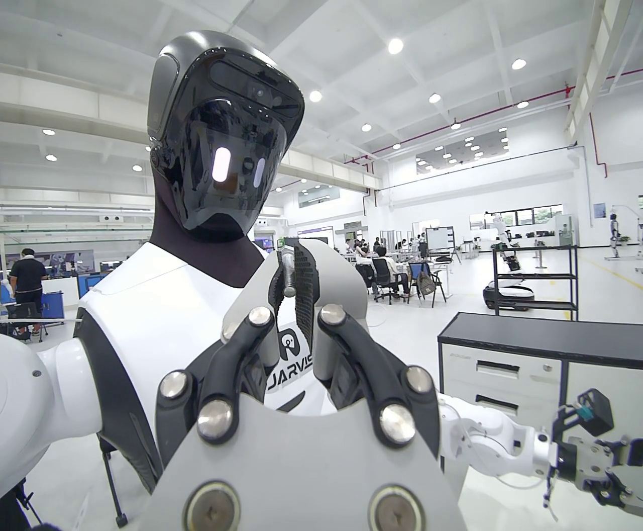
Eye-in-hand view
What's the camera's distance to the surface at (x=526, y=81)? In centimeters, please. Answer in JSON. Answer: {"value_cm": 424.6}
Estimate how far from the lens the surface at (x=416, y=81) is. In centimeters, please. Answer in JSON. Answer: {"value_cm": 432.5}
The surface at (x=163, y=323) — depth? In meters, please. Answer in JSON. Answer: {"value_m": 0.233}
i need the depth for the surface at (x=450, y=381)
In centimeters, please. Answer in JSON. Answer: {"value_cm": 84.7}
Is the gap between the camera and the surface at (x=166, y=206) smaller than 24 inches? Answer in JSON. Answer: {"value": true}
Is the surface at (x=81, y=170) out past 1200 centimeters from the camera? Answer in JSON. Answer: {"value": false}
